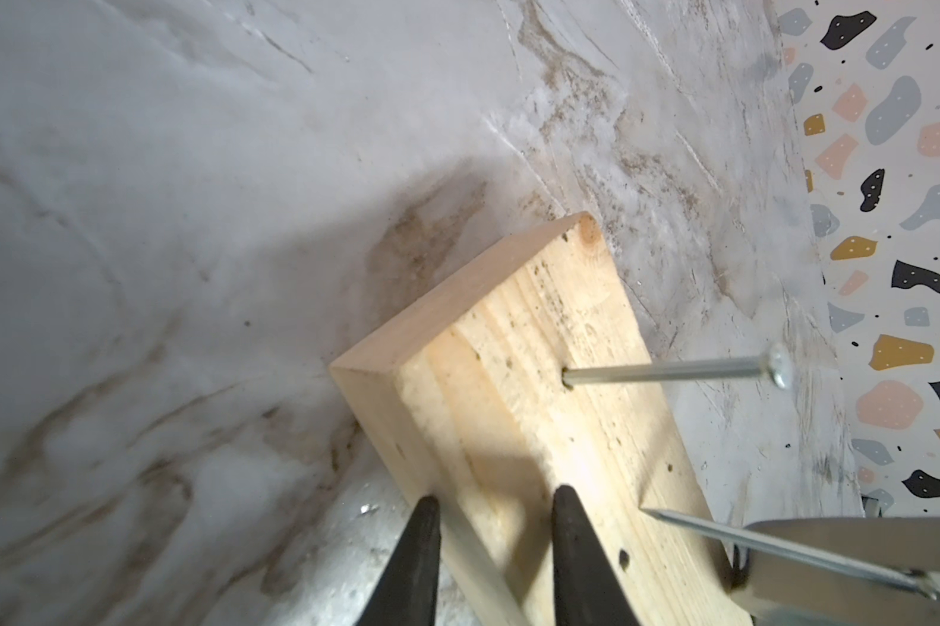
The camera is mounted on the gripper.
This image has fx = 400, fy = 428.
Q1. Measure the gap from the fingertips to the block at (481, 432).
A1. The block at (481, 432) is 1.0 inches away.

